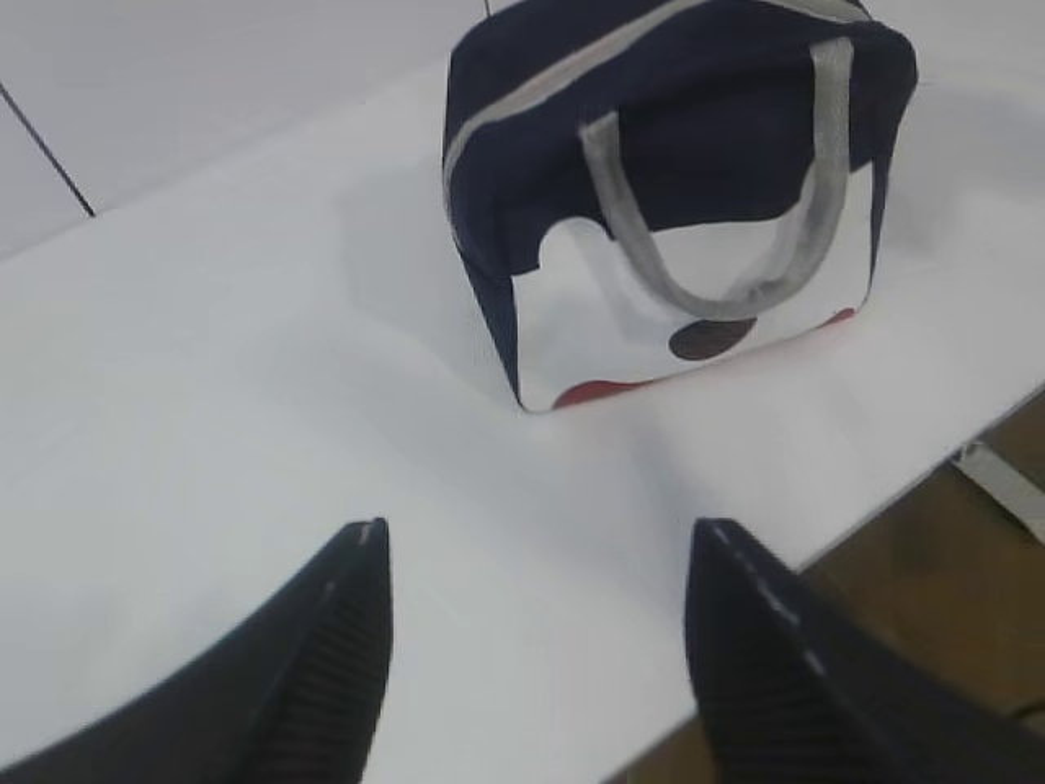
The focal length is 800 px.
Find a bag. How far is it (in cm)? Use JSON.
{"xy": [647, 123], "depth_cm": 37.6}
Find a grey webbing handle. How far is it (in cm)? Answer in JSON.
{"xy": [833, 56], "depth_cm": 37.6}
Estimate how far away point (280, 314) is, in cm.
61.7
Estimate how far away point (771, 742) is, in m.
0.085
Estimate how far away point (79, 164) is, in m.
0.687
